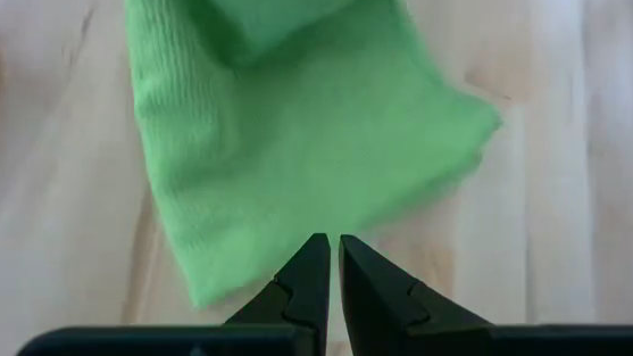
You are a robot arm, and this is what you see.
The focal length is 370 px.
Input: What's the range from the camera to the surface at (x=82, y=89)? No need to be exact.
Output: 6 in
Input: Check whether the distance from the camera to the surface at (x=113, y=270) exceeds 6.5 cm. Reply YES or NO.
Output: YES
